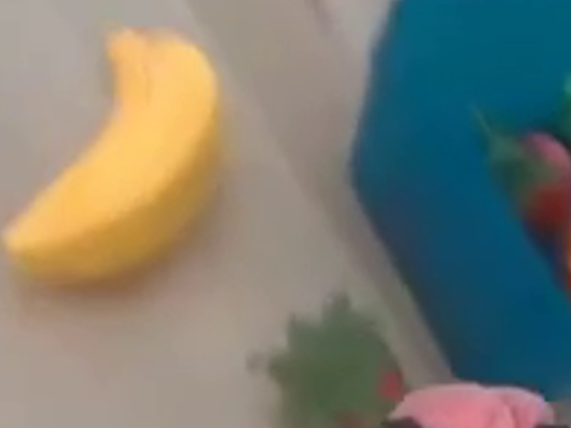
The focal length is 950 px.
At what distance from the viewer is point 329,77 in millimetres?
361

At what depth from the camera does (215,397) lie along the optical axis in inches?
10.81

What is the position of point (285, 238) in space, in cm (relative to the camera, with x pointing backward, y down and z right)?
(-31.4, 0.9, 0.1)

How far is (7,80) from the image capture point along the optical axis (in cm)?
31.7

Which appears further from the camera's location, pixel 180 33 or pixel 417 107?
pixel 180 33

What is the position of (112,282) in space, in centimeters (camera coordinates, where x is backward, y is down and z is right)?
(-28.4, 2.1, -4.9)

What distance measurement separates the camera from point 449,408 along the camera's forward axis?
0.345 ft

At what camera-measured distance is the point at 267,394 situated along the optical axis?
0.918 ft

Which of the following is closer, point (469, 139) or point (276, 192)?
point (469, 139)

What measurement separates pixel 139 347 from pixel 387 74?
0.111 m

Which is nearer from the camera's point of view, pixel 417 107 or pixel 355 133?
pixel 417 107

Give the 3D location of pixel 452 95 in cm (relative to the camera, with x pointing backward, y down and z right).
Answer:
(-32.8, -4.1, 5.8)

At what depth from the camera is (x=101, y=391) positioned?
0.267 m

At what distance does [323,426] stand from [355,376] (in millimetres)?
28

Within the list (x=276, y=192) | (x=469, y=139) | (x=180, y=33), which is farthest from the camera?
(x=180, y=33)

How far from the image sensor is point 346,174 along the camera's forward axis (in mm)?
337

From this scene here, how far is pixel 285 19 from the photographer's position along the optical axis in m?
0.371

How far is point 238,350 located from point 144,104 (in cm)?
7.8

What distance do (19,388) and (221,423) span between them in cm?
5.5

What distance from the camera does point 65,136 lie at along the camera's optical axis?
31.1 centimetres

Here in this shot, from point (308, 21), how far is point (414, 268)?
119 millimetres

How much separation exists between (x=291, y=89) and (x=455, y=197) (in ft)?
0.322

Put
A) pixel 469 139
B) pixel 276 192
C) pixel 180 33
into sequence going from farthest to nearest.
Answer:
1. pixel 180 33
2. pixel 276 192
3. pixel 469 139
